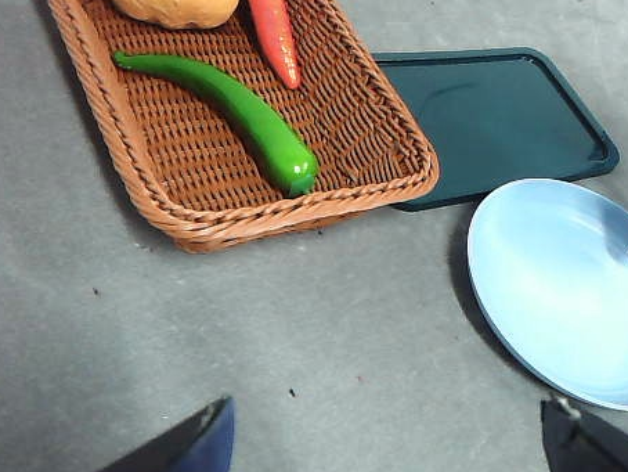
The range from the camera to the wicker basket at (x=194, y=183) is 40.0 centimetres.
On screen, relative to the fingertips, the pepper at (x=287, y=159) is higher.
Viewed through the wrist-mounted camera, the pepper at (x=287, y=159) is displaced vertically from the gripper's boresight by 0.9 centimetres up.
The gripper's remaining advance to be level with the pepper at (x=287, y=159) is 28.4 centimetres.
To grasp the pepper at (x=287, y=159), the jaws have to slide left.
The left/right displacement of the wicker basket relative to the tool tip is 12.5 centimetres left.
